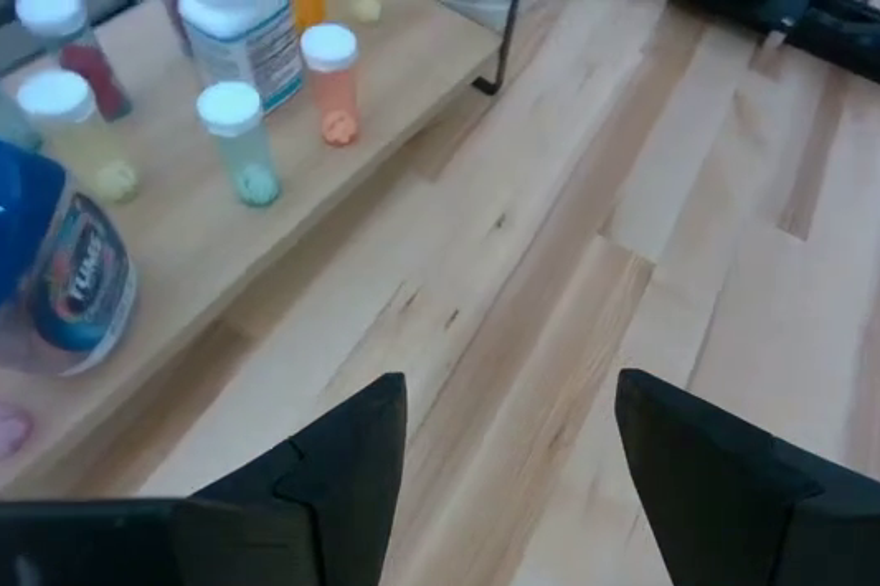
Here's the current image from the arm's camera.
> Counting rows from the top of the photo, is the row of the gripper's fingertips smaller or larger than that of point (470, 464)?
Smaller.
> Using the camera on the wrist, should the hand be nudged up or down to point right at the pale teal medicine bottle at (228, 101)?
Up.
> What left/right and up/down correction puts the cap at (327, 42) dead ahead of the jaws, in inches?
Left by 3.0 inches, then up by 3.4 inches.
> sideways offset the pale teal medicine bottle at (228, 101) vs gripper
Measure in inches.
Left by 4.5 inches.
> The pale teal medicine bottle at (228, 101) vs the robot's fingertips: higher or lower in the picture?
Higher.
